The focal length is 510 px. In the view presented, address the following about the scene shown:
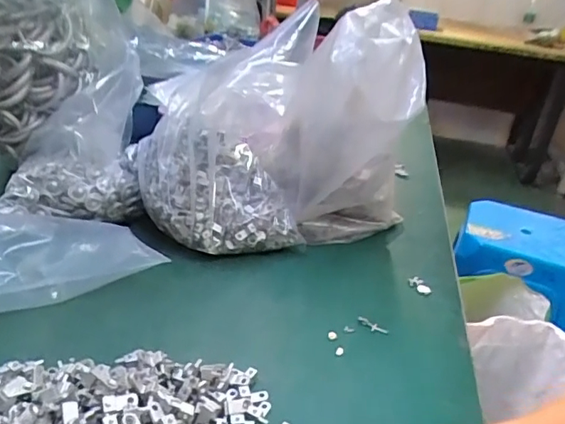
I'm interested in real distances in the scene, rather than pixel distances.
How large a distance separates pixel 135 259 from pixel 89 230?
10.0 cm

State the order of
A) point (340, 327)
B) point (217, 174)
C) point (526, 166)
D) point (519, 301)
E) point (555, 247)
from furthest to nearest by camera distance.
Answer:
point (526, 166), point (555, 247), point (519, 301), point (217, 174), point (340, 327)

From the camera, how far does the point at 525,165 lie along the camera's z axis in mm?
2267

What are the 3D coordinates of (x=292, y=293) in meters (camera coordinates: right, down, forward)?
(0.011, 0.083, 0.523)

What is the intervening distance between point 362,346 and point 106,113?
1.244 ft

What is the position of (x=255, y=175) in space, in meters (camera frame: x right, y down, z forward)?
(-0.032, -0.043, 0.607)

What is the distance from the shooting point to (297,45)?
52.3 centimetres

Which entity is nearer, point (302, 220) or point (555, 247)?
point (302, 220)

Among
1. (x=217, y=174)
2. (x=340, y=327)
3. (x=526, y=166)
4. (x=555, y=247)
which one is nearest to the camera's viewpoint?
(x=340, y=327)

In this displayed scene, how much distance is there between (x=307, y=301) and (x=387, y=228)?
193mm

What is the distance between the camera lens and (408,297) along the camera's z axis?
0.543m

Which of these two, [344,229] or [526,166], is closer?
[344,229]

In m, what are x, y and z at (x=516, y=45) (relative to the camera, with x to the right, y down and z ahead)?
(0.856, -0.609, 1.855)

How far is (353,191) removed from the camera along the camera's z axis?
1.954 feet

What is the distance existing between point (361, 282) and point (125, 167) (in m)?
0.314

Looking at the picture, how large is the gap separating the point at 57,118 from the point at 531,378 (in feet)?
2.256

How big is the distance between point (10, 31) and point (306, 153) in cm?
37.1

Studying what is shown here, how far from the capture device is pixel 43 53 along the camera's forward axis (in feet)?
1.974

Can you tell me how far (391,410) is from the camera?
414mm

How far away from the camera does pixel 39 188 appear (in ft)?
1.874

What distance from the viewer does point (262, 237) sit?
1.881ft

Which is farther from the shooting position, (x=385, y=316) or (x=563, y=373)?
(x=563, y=373)

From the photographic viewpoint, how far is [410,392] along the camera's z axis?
0.427 meters
